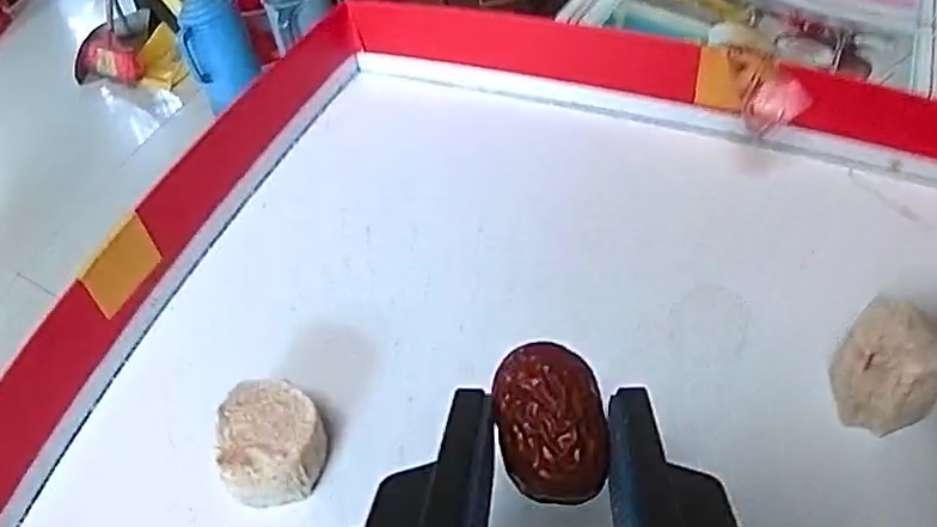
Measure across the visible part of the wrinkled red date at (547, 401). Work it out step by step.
Actual span ~ 2.6 cm
Edges: (539, 343), (562, 503)
Apparent span = sqrt((562 - 539)**2 + (503 - 343)**2) = 162 px
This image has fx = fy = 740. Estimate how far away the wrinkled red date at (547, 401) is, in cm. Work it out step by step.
Distance from the camera = focal length * actual span / apparent span = 740 * 2.6 / 162 = 11.9 cm
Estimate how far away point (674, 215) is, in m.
0.205
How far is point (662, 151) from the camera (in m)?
0.224
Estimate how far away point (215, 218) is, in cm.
20.2
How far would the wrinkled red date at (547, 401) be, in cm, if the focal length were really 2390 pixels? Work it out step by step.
Distance from the camera = focal length * actual span / apparent span = 2390 * 2.6 / 162 = 38.4 cm
